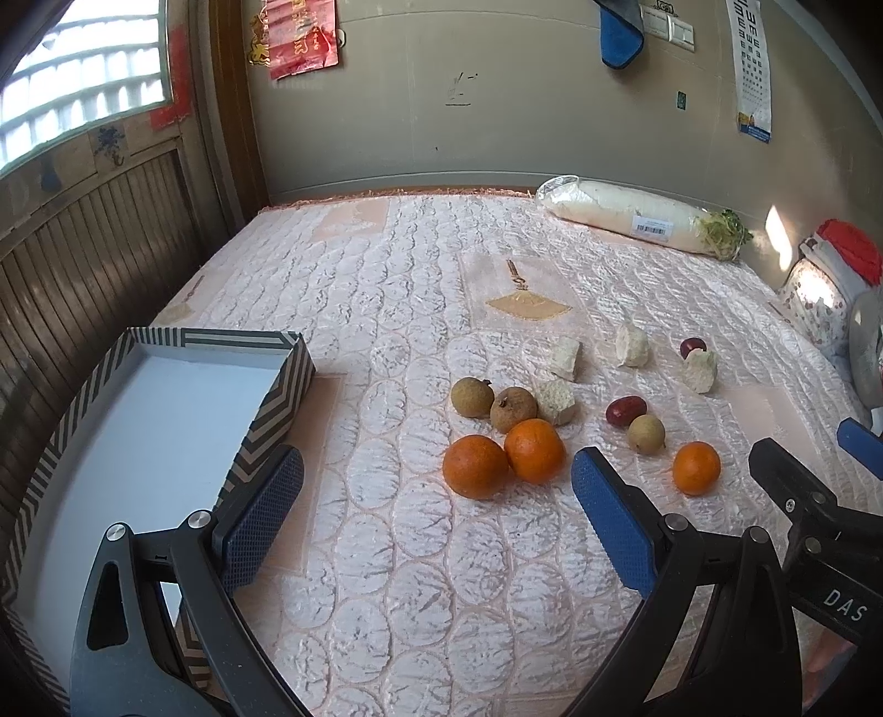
Tell me the distance between the camera and the large orange @ [535, 449]. Use cm.
That's 15.6 cm.

How wide do my fingers need to spread to hold the large orange @ [535, 449] in cm?
Somewhere near 2.8 cm.

